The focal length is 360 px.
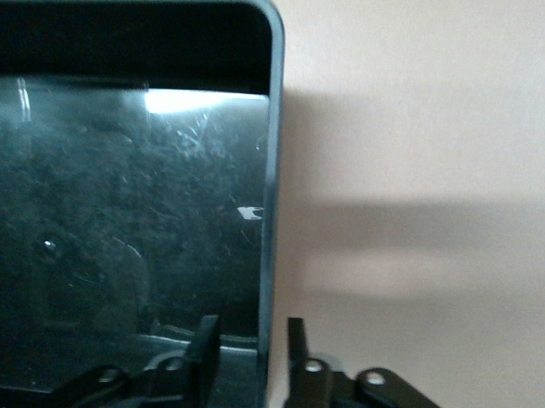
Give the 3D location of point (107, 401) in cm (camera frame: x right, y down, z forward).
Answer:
(-4.7, 5.7, 10.2)

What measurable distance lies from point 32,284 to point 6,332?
0.144 feet

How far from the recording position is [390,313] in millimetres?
231

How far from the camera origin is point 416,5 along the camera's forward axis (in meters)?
0.204

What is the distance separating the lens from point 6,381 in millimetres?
259

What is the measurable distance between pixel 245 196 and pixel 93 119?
10.6cm

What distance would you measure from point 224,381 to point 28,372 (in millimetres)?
146

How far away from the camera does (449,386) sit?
232mm

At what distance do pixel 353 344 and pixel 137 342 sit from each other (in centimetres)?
14.6

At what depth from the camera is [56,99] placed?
22.5 cm

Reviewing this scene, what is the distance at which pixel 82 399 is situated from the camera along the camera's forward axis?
10.0 cm

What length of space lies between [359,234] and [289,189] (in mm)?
53

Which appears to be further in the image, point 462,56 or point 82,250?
point 82,250

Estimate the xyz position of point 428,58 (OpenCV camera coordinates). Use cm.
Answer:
(9.1, -8.5, 20.7)

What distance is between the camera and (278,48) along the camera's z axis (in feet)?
0.362

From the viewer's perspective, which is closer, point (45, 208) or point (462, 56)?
point (462, 56)

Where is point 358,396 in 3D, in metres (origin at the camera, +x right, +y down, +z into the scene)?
(0.026, 0.058, 0.105)

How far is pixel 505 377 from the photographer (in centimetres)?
22.7

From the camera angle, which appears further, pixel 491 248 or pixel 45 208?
pixel 45 208

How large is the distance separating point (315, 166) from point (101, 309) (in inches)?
6.82

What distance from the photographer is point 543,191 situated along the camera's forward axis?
0.209m
